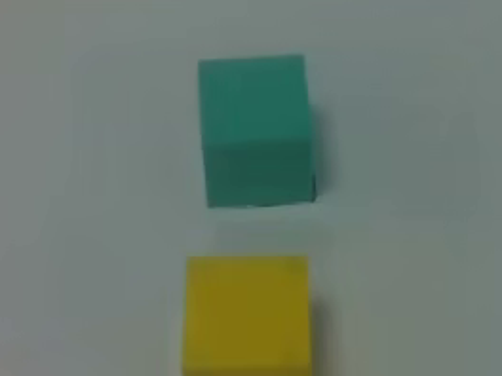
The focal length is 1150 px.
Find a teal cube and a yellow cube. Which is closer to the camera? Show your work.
Teal cube: at (259, 160), depth ≈ 42.0 cm
Yellow cube: at (246, 346), depth ≈ 36.0 cm
Compare the depths: 36.0 < 42.0
Answer: yellow cube
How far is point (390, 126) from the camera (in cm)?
46.8
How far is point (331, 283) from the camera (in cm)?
42.1
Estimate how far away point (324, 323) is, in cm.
41.1
